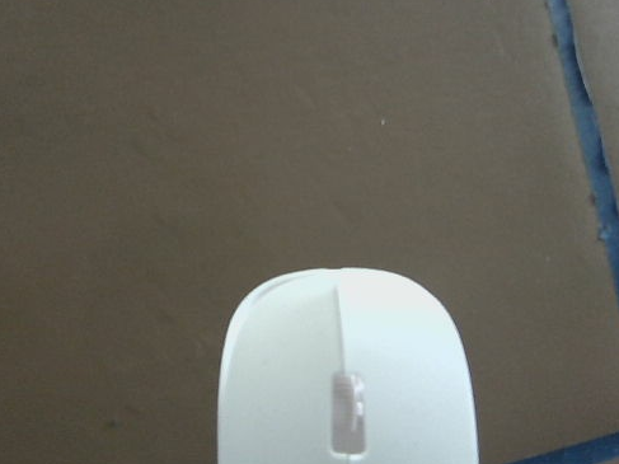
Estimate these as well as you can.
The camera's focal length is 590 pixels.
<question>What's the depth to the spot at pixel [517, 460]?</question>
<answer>22.9cm.</answer>
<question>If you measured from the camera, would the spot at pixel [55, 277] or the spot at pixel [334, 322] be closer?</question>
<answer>The spot at pixel [334, 322].</answer>
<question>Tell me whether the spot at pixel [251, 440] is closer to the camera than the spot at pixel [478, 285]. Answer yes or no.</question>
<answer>Yes.</answer>
